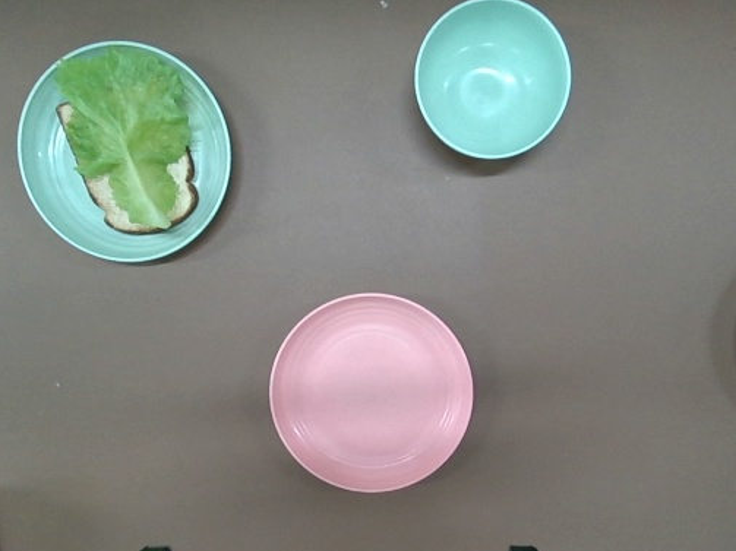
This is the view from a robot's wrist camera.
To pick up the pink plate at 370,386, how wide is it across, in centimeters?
Looks like 19.7 centimeters.
